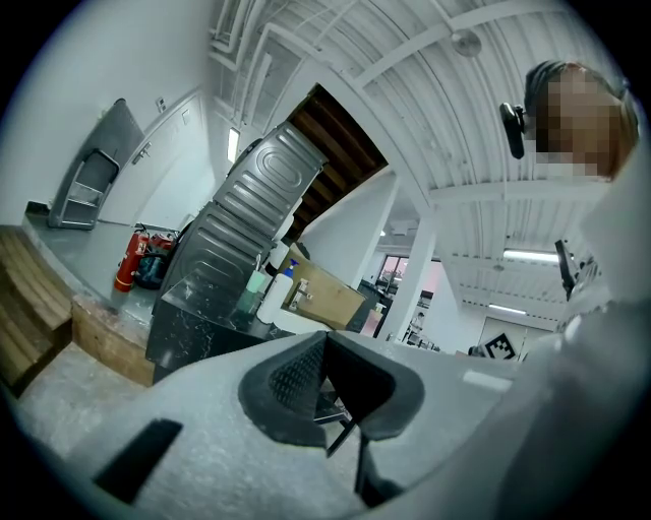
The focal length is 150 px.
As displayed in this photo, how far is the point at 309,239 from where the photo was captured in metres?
2.683

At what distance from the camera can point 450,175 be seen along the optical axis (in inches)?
61.07

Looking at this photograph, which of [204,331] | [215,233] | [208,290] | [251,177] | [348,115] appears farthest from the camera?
[348,115]

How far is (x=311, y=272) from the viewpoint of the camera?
0.926 m

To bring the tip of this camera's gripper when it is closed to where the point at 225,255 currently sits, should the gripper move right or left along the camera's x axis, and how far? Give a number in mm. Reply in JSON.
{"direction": "left", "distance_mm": 639}

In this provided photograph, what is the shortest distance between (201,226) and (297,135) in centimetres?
96.7

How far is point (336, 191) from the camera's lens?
2.263m

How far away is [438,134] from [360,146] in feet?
3.053

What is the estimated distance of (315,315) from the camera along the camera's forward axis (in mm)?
939

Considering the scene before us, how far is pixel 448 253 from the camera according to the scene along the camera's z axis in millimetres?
3162

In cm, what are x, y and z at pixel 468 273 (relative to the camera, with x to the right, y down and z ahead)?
(398.5, 48.5, 338.8)

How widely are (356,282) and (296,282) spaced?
717 millimetres

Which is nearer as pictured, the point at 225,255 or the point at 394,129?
the point at 225,255

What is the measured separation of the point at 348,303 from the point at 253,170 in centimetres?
113.5

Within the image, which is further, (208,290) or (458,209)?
(458,209)

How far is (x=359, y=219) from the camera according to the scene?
6.177 feet

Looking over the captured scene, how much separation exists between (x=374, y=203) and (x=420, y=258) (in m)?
0.998

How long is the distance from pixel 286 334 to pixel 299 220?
255.8 cm

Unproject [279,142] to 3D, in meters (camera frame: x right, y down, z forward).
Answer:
(-0.344, -0.836, 0.948)

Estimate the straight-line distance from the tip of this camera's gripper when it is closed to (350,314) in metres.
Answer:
1.113

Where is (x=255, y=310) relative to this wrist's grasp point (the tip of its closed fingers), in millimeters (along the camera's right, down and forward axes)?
(-238, 123, 351)

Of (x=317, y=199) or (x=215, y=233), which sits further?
(x=317, y=199)

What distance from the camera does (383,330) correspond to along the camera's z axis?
5.938 feet

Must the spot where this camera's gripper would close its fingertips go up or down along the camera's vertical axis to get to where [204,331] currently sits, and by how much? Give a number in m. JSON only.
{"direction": "down", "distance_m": 0.094}

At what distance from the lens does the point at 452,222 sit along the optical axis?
7.521 feet

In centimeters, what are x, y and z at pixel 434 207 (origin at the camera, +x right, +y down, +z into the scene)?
(168.1, -75.9, 203.2)

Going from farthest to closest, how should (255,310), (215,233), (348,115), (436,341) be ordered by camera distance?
1. (436,341)
2. (348,115)
3. (215,233)
4. (255,310)
